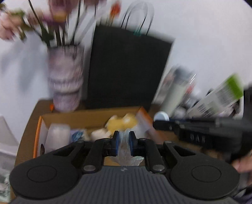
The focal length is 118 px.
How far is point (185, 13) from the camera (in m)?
0.36
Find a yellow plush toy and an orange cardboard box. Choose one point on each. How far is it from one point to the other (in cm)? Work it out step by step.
Yellow plush toy: at (122, 123), depth ≈ 35.3 cm
Orange cardboard box: at (38, 133), depth ≈ 22.8 cm
Difference across the image ≈ 20.6 cm
Depth difference = 35.3 - 22.8 = 12.5 cm
Distance = √(difference across the image² + depth difference²) = √(20.6² + 12.5²) = 24.1 cm
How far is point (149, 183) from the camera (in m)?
0.05
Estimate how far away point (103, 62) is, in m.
0.34
